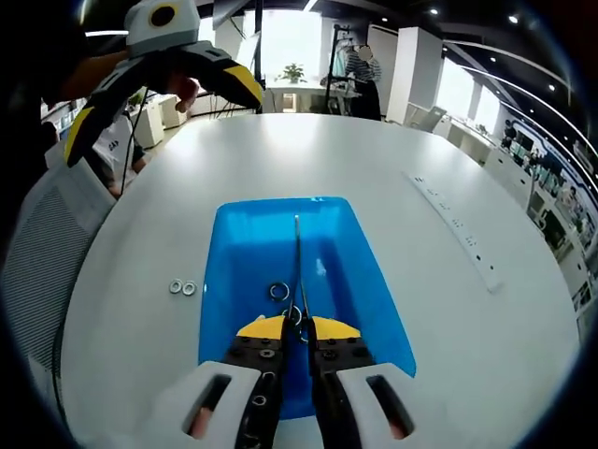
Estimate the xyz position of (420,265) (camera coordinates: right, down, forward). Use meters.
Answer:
(0.140, 0.043, 0.198)

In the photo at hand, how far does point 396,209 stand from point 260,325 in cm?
25.3

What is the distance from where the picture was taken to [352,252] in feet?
0.55

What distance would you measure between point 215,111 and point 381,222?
4659mm

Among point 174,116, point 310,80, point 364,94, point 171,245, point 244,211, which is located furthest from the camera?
point 174,116

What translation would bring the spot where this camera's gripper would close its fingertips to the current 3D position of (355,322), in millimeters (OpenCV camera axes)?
(42, 16, 22)

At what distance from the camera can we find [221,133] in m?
0.47

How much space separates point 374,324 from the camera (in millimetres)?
125

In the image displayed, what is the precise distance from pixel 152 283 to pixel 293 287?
15.0 centimetres

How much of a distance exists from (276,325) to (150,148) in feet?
11.78

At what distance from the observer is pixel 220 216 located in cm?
16.0

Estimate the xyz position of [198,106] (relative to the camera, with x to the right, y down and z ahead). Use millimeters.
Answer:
(-2310, -2774, 3402)

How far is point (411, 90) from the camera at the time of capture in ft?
8.64

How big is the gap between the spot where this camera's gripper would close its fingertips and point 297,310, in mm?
31

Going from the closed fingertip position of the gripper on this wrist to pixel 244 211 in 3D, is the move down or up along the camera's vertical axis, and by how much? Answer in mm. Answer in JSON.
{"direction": "up", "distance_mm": 77}

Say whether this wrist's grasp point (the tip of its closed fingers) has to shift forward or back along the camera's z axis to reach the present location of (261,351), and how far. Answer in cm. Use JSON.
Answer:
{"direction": "back", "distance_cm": 5.7}

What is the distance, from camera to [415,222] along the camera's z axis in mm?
251

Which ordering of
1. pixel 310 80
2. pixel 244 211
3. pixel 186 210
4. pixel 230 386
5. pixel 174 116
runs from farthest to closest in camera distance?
pixel 174 116 > pixel 310 80 > pixel 186 210 > pixel 244 211 > pixel 230 386

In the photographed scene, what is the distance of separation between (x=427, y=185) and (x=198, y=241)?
0.41 m

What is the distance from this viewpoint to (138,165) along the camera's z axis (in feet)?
2.10

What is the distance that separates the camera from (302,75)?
234.4 centimetres

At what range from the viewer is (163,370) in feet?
0.33

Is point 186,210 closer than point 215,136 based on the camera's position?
Yes

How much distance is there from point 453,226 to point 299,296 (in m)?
0.27

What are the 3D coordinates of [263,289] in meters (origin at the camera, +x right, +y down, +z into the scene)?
(-0.033, 0.055, 0.170)

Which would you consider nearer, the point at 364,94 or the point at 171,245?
the point at 171,245

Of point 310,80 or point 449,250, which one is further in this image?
point 310,80
